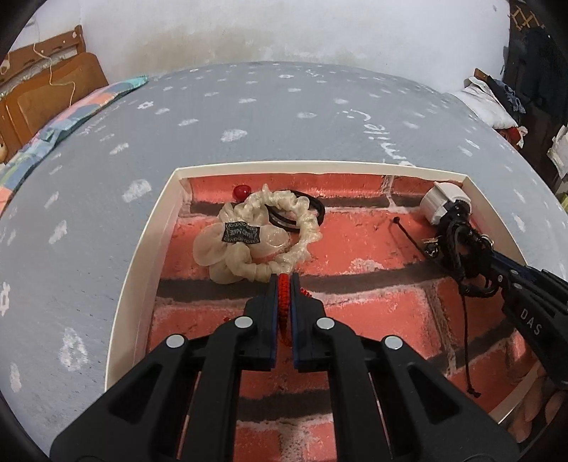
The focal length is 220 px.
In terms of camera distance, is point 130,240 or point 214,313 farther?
point 130,240

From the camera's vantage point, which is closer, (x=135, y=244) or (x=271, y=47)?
(x=135, y=244)

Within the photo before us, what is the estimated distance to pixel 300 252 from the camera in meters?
0.142

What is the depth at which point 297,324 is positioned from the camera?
0.076 metres

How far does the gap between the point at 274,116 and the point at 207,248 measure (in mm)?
292

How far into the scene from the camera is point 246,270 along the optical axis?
131 mm

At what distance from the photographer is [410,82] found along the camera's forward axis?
884mm

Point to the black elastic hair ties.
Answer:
(322, 211)

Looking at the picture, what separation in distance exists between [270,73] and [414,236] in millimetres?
774

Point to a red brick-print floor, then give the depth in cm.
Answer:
[192, 323], 12.1 cm

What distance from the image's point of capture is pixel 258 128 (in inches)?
12.26

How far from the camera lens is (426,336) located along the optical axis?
112 mm

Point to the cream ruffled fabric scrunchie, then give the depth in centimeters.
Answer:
(249, 242), 14.5 centimeters

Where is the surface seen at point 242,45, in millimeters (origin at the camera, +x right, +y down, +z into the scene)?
(-220, -975, 866)

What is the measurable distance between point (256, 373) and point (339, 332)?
0.068 meters

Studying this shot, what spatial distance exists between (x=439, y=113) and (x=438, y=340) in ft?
2.395

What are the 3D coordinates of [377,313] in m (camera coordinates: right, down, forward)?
(0.062, 0.057, 0.127)

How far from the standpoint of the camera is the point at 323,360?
0.061 meters

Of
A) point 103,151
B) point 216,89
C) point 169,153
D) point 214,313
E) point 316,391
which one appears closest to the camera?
point 316,391

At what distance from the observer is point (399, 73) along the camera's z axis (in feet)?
3.175
